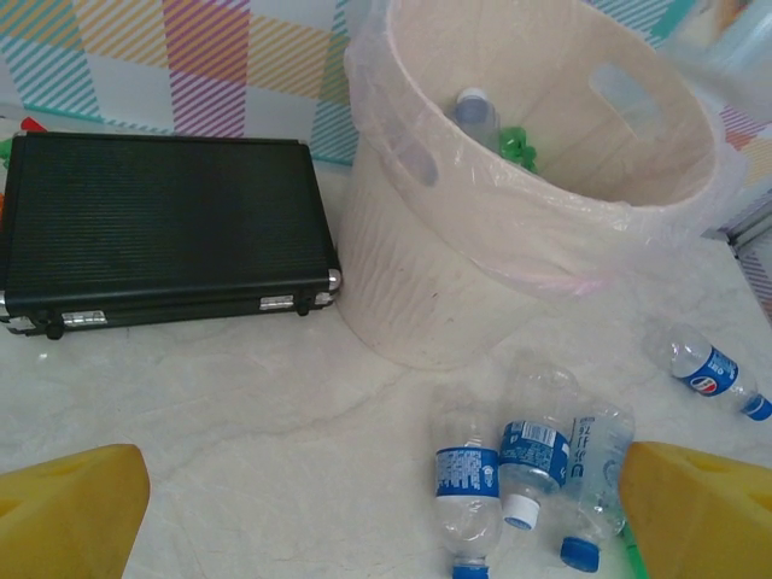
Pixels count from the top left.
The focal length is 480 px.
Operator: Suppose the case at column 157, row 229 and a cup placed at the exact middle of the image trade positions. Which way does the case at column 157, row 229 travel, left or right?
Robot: Right.
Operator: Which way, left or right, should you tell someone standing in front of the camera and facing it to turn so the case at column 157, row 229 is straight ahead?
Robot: Right.
